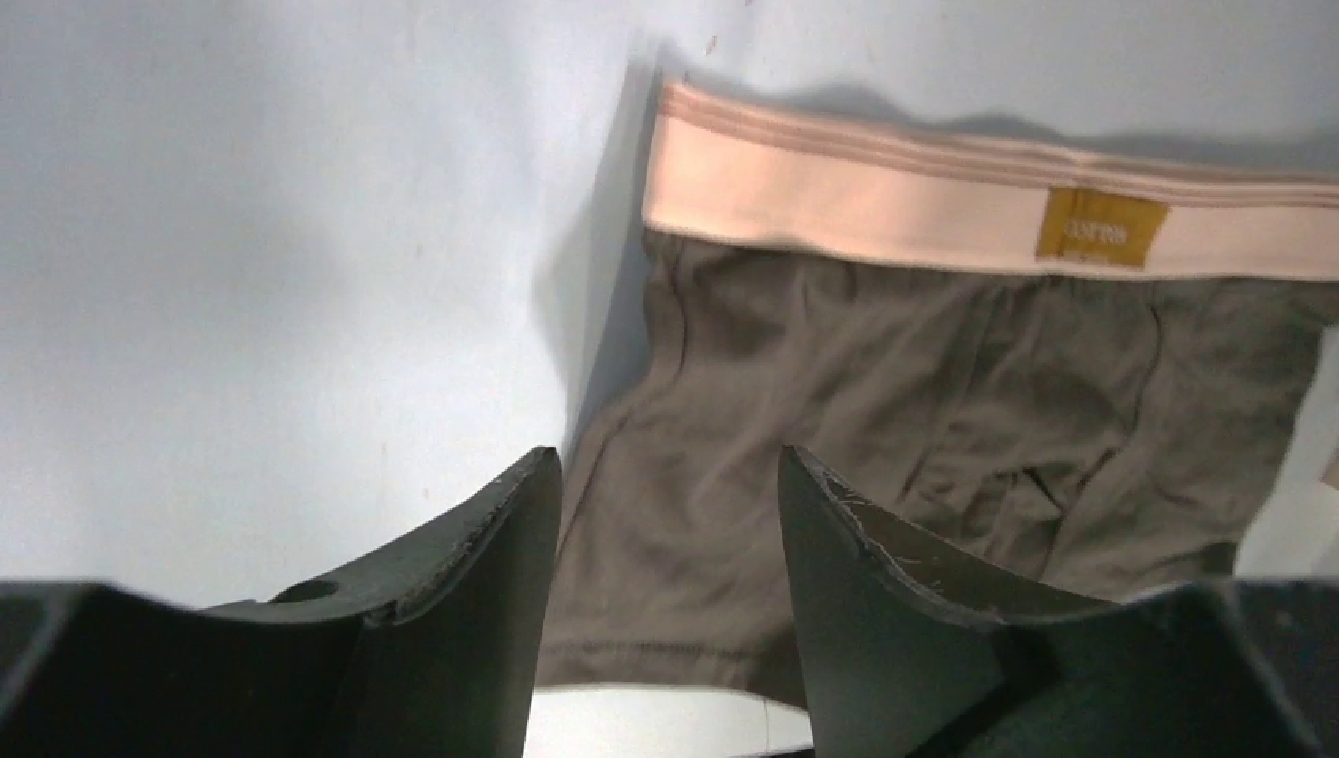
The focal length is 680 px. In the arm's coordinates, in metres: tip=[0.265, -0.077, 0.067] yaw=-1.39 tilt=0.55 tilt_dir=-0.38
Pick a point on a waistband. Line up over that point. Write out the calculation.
Waistband: pixel (769, 177)
Going straight down, the gripper lands at: (607, 367)
Gap right in the image ≈ 0.047 m
Gap up in the image ≈ 0.053 m
Image right, in the arm's axes = (cos(yaw), sin(yaw)) = (cos(-1.39), sin(-1.39)) = (0.180, -0.984)
Image up, in the arm's axes = (-sin(yaw), cos(yaw)) = (0.984, 0.180)
Move = gap right × image right + gap up × image up = 0.047 × (0.180, -0.984) + 0.053 × (0.984, 0.180) = (0.061, -0.037) m
New position = tip + move = (0.265, -0.077) + (0.061, -0.037) = (0.326, -0.114) m
Distance to move = √(0.061² + (-0.037)²) = 0.071 m
Lined up to begin with (within 0.02 m)? 0.071 ≥ 0.02, so no
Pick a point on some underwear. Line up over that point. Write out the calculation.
Underwear: pixel (1016, 319)
Going straight down, the gripper lands at: (607, 367)
Gap right in the image ≈ 0.142 m
Gap up in the image ≈ 0.003 m
Image right, in the arm's axes = (cos(yaw), sin(yaw)) = (cos(-1.39), sin(-1.39)) = (0.180, -0.984)
Image up, in the arm's axes = (-sin(yaw), cos(yaw)) = (0.984, 0.180)
Move = gap right × image right + gap up × image up = 0.142 × (0.180, -0.984) + 0.003 × (0.984, 0.180) = (0.029, -0.139) m
New position = tip + move = (0.265, -0.077) + (0.029, -0.139) = (0.294, -0.216) m
Distance to move = √(0.029² + (-0.139)²) = 0.142 m
Lined up to begin with (within 0.02 m)? 0.142 ≥ 0.02, so no
